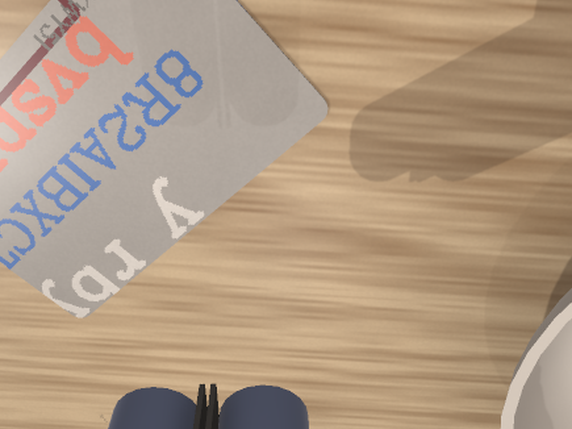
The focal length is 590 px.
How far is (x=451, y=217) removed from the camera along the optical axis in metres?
0.140

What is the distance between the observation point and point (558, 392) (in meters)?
0.159

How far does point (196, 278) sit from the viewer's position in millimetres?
149

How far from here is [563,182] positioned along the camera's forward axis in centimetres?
13.6

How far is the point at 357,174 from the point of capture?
0.135 meters

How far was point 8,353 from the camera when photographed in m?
0.161

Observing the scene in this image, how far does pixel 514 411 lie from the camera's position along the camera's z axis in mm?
136
